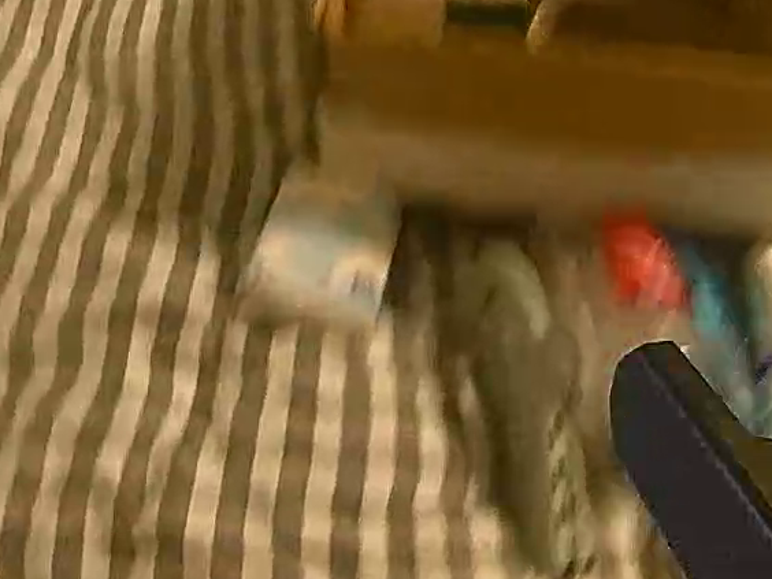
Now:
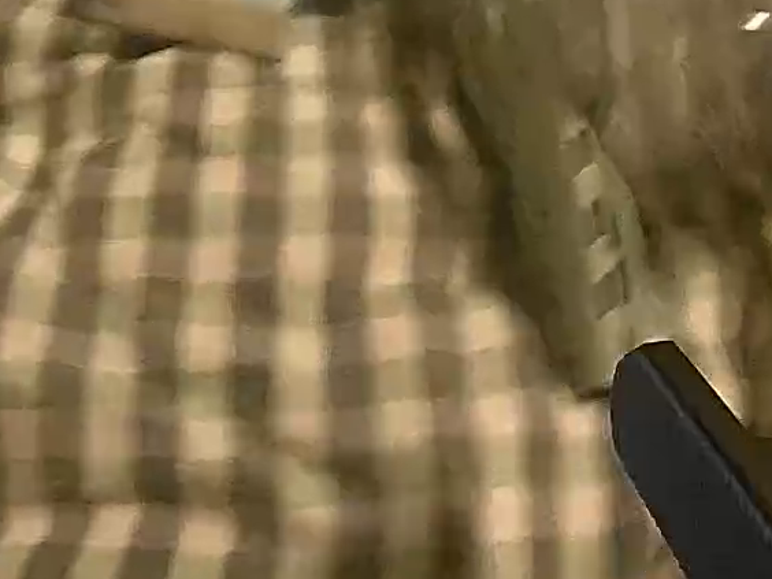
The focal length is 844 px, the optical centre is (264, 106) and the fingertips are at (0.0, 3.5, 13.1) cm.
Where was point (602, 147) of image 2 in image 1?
[570, 424]
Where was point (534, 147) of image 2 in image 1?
[525, 425]
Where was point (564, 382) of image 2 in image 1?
[531, 567]
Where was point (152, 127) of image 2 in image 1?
[283, 388]
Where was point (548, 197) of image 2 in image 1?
[531, 458]
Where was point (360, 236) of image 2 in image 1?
[412, 470]
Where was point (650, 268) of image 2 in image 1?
[592, 500]
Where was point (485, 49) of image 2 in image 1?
[500, 352]
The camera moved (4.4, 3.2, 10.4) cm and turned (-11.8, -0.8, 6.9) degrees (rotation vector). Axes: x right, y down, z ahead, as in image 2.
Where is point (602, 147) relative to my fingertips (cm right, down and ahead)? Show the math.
Same point in image 1: (570, 424)
Lens distortion: too large to triangulate
Depth by eye ≈ 16.6 cm
Right of the camera ≈ 7.1 cm
Down from the camera ≈ 0.8 cm
From the fingertips = (right, down, depth) - fingertips = (7.1, 0.8, 16.6) - (0.0, 3.5, 13.1) = (7.1, -2.7, 3.5) cm
Is that point where the fingertips would close? no
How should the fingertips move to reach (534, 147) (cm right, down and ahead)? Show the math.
Same point in image 1: (525, 425)
Lens distortion: too large to triangulate
Depth by eye ≈ 16.9 cm
Right of the camera ≈ 5.6 cm
Down from the camera ≈ 0.8 cm
From the fingertips = (right, down, depth) - fingertips = (5.6, 0.8, 16.9) - (0.0, 3.5, 13.1) = (5.6, -2.7, 3.8) cm
Is that point where the fingertips would close? no
